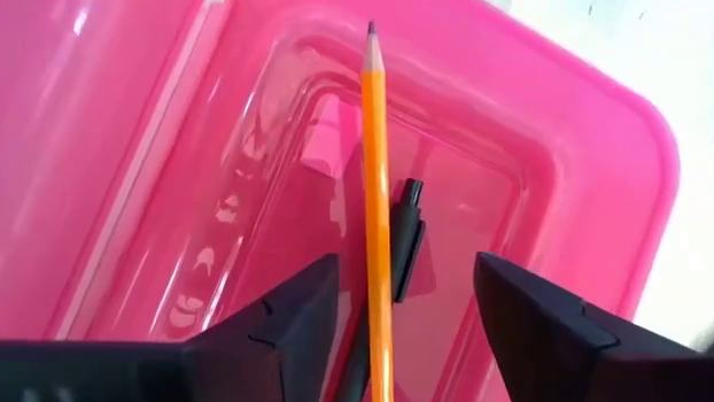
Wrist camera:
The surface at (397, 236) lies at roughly 12.6 cm from the camera.
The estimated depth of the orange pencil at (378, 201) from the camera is 11.6 cm.
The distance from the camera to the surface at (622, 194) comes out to 16.2 cm.
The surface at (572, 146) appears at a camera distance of 15.7 cm.
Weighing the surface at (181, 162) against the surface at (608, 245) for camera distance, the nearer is the surface at (181, 162).
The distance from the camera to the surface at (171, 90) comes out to 11.8 cm.
